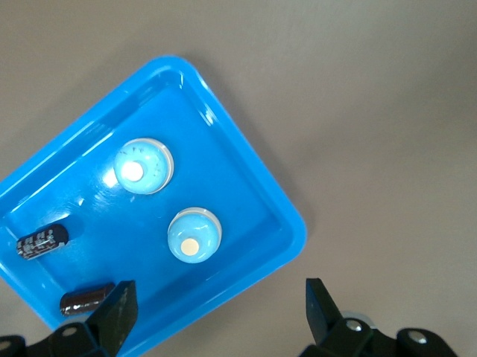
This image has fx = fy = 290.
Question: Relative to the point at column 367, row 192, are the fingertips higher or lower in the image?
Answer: In the image, the fingertips appear lower than the point at column 367, row 192.

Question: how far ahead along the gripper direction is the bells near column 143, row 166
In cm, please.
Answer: In the gripper's forward direction, the gap from the tips to the bells near column 143, row 166 measures 14.7 centimeters.

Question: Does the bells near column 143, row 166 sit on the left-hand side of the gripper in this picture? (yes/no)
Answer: Yes.

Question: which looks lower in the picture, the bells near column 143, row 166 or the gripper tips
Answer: The gripper tips are lower in the picture.

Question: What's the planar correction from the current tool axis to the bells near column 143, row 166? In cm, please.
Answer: Aligning the claw with the bells near column 143, row 166 in the tool frame takes 8.9 centimeters left and 5.7 centimeters up.

